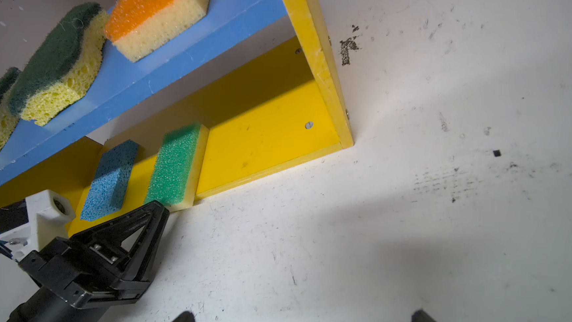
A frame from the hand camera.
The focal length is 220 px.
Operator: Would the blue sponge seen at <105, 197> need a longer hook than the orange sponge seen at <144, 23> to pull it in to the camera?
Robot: Yes
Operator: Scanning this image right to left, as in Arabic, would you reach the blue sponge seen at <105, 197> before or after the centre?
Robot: After
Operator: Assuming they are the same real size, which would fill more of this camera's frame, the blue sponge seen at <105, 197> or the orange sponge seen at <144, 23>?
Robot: The orange sponge
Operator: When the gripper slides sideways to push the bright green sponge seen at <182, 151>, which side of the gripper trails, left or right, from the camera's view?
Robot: Right
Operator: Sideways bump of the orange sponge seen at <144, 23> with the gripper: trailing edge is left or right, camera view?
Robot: Right
